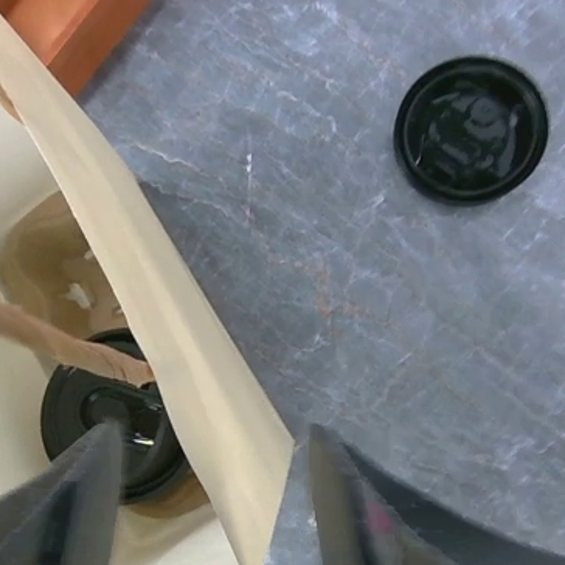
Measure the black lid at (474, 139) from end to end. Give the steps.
Actual size ≈ 9.0 cm
Edge pixels: (444, 63), (497, 197)
Size in the image = √((497 - 444)² + (197 - 63)²) = 144 px
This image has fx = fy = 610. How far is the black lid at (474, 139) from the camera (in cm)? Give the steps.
Distance = focal length · actual size / size in the image = 610 · 9.0 / 144 = 38.1 cm
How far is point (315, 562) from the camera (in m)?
0.404
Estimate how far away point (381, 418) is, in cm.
40.1
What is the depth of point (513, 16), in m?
0.398
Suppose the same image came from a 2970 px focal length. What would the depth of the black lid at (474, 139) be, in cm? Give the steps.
Distance = focal length · actual size / size in the image = 2970 · 9.0 / 144 = 185.6 cm
